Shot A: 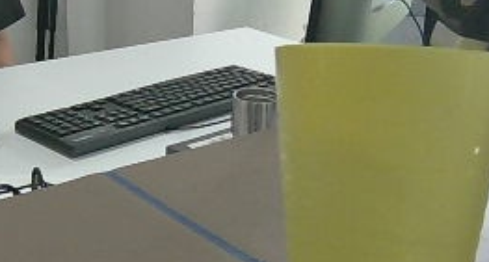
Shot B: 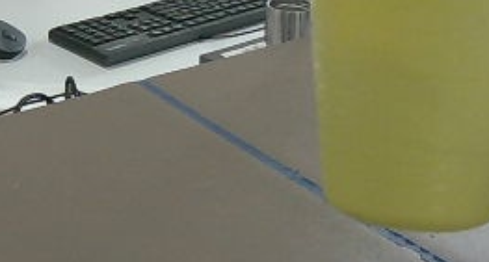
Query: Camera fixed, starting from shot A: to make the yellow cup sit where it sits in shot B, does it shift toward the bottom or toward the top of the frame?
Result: toward the top
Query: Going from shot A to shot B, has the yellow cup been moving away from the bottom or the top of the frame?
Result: the bottom
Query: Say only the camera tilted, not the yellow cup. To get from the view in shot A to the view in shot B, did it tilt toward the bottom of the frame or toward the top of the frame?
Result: toward the bottom of the frame
